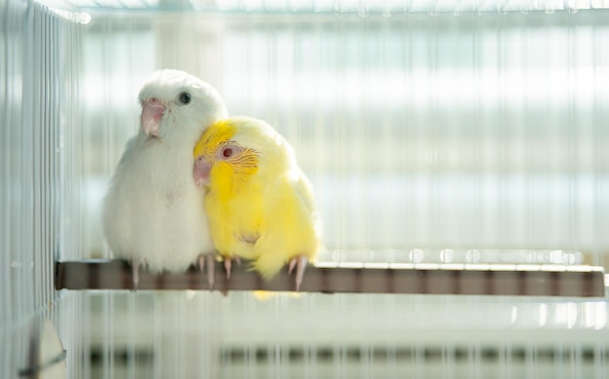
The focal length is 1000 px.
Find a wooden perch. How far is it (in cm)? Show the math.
Location: (347, 280)
Endpoints: (55, 276), (600, 280)
Size in pixels = √((600 − 55)² + (280 − 276)²) = 545 px
Physical size ≈ 27.5 cm
Depth = focal length × physical size ÷ size in pixels = 1000 × 27.5 ÷ 545 = 50.5 cm
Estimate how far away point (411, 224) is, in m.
0.52
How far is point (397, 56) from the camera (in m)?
0.52
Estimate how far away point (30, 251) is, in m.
0.49
